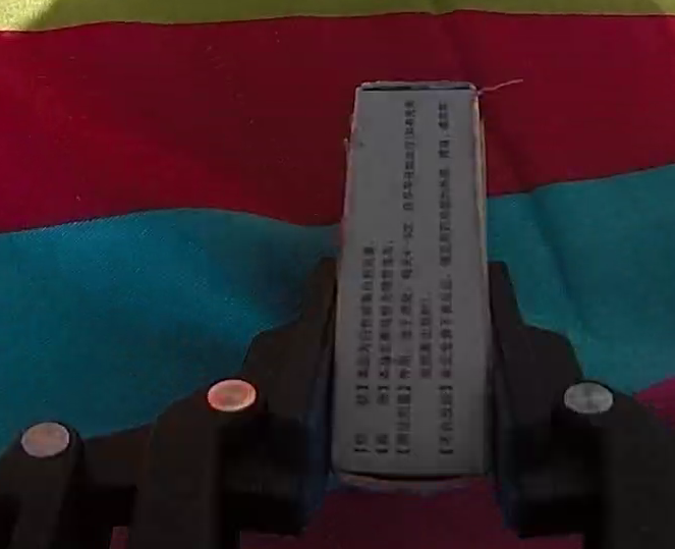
Query: Locate a long grey box with one point.
Result: (417, 196)
Query: What is the true 3D distance from pixel (507, 425) to pixel (347, 291)?
Result: 3.7 cm
